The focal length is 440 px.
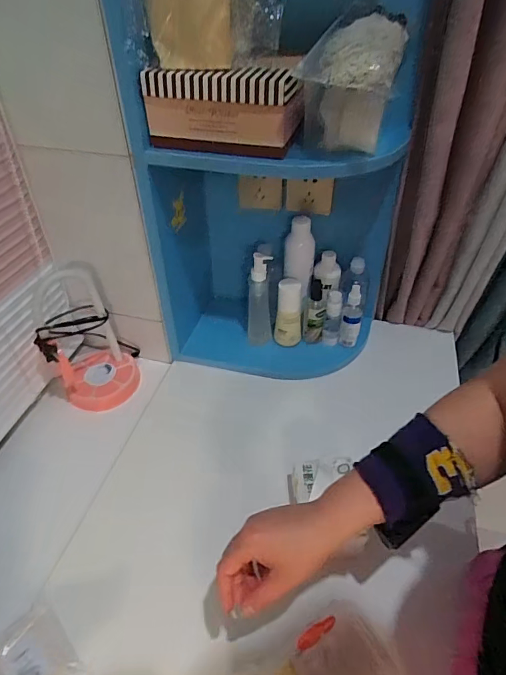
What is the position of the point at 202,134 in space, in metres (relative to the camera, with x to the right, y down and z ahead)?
(-0.067, -0.271, 0.572)

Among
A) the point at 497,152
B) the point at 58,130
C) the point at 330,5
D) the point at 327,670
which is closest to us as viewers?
the point at 327,670

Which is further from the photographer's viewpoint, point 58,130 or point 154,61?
point 58,130

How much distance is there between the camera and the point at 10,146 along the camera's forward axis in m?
0.608

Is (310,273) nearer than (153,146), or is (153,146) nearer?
(153,146)

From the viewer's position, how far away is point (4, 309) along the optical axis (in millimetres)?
686

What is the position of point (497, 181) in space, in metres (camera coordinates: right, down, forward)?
(0.368, -0.236, 0.637)

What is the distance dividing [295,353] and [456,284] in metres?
0.326

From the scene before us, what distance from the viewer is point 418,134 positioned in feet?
2.008

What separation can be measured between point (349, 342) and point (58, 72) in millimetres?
740

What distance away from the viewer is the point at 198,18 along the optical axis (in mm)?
501

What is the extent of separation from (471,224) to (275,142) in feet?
1.158

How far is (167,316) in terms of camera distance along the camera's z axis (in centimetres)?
81.4

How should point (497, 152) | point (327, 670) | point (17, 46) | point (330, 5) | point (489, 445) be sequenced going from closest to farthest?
point (489, 445), point (327, 670), point (330, 5), point (497, 152), point (17, 46)

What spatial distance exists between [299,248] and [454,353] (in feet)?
1.367

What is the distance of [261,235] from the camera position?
827mm

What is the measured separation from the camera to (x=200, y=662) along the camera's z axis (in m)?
0.519

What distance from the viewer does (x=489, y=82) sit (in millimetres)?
549

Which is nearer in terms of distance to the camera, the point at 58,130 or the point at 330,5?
the point at 330,5

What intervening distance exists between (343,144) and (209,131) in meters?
0.181

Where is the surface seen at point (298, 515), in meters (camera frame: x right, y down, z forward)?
(0.047, 0.182, 0.453)

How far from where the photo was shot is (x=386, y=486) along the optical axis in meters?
0.446

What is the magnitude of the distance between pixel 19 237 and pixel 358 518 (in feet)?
1.988
